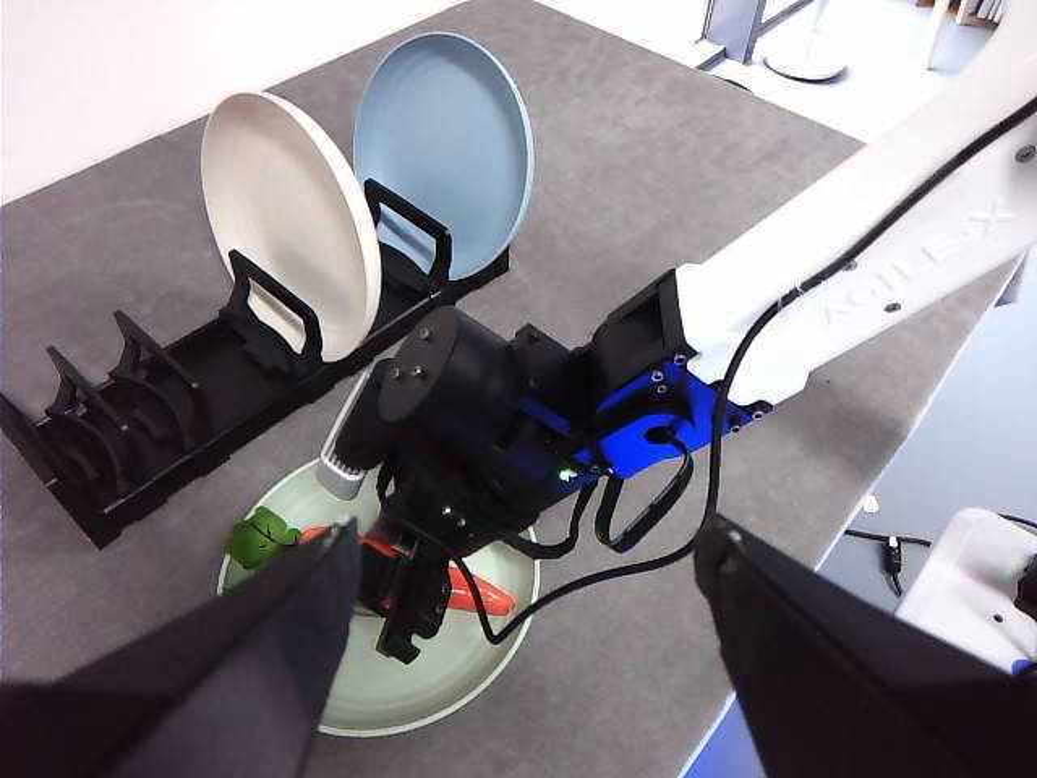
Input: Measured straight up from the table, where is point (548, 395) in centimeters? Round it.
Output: It's 21 cm up.
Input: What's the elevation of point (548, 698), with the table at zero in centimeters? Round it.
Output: It's 0 cm up.
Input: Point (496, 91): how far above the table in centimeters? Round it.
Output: It's 16 cm up.
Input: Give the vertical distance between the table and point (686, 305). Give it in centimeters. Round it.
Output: It's 25 cm up.
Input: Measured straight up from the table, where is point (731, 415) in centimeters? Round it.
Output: Its height is 20 cm.
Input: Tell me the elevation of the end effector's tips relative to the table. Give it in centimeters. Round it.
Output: The tips are 35 cm up.
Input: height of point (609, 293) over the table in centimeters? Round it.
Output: Its height is 0 cm.
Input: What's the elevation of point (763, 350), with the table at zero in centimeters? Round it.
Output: It's 24 cm up.
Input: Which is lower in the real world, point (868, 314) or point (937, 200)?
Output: It's point (868, 314).
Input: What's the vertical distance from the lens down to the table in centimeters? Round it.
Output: The camera is at 47 cm.
